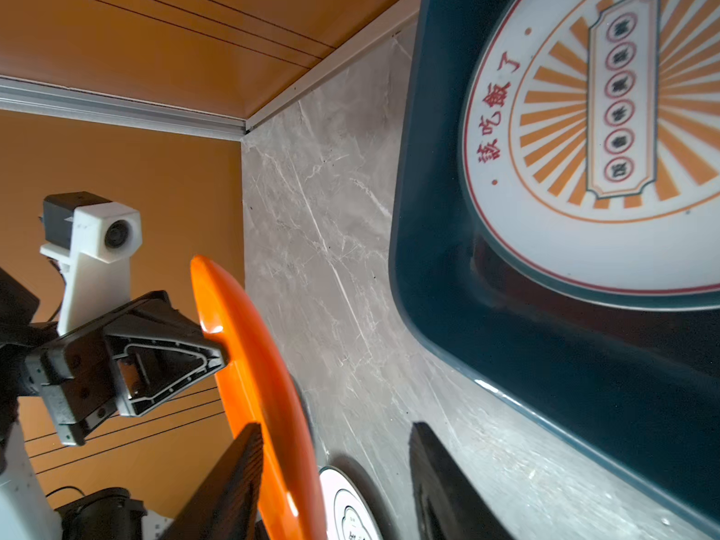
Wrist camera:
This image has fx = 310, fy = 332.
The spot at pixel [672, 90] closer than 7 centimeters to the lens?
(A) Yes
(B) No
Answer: (B)
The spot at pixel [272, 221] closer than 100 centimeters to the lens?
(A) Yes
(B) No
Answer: (A)
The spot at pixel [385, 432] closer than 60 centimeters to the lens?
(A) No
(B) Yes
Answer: (B)
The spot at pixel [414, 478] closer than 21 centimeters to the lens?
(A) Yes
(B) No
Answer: (A)
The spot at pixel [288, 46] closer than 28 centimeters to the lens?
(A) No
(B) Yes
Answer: (A)
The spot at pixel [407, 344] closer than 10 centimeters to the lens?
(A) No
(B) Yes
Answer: (A)
